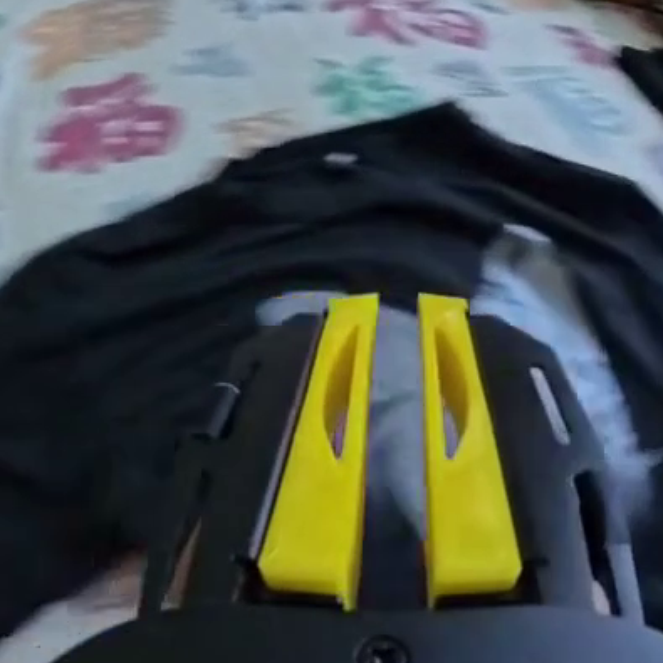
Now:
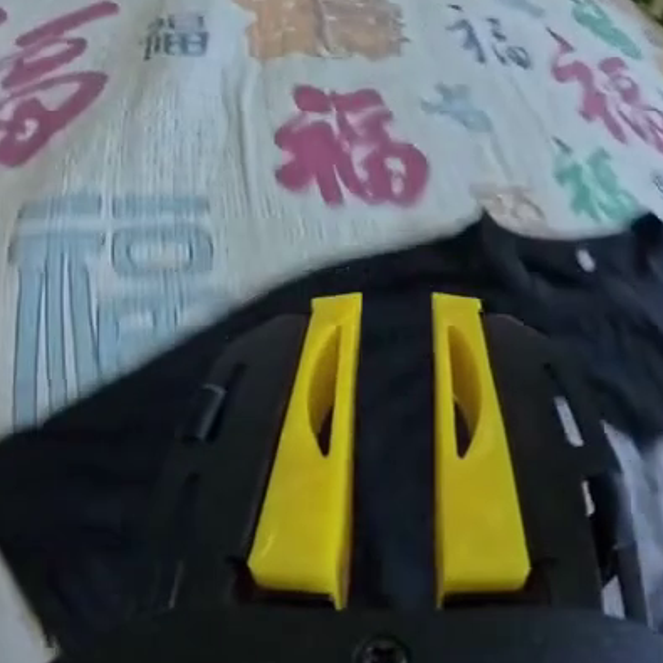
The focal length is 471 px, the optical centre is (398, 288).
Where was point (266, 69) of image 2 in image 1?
[43, 85]
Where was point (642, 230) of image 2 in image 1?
[417, 116]
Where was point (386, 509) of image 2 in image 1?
[129, 414]
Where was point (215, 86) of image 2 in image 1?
[0, 111]
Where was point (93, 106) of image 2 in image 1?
out of view
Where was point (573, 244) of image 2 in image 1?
[328, 143]
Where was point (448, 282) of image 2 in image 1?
[184, 206]
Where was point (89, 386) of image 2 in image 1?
out of view
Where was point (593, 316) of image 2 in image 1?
[351, 201]
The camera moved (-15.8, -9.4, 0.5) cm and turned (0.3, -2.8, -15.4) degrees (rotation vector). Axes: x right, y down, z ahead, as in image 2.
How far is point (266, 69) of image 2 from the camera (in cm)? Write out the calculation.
Match in image 1: (43, 85)
Lens distortion: too large to triangulate
Depth ≈ 37.6 cm
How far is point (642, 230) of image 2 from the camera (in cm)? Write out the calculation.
Match in image 1: (417, 116)
Lens distortion: too large to triangulate
Depth ≈ 43.1 cm
